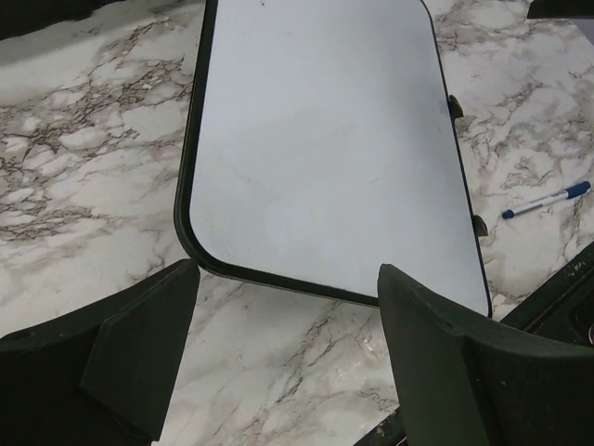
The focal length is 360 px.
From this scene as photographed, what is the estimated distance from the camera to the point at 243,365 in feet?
1.03

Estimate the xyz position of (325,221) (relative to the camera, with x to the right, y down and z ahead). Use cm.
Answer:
(1.7, -0.4, 23.6)

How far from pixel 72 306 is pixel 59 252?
0.05 meters

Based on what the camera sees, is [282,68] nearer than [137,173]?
Yes

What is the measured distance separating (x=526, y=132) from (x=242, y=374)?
1.514 ft

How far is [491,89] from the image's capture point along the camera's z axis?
19.18 inches

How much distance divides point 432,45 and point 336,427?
42.4 centimetres

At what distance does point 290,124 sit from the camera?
24.1 centimetres

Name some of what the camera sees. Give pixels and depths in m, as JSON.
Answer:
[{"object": "pen", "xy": [546, 200], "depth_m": 0.433}, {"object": "board", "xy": [325, 138], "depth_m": 0.259}, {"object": "counter", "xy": [83, 138], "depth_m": 0.344}]

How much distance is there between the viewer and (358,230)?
25.4cm

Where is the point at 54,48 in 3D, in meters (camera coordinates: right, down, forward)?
(-0.250, -0.182, 0.367)

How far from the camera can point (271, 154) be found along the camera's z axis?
223 mm

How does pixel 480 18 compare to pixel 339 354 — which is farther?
pixel 480 18

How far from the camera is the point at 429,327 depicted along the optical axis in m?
0.09

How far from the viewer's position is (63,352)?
0.07 metres

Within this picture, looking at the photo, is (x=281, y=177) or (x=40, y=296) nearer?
(x=281, y=177)

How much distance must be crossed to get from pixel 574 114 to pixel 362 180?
0.43 meters

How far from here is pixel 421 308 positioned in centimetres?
9.7
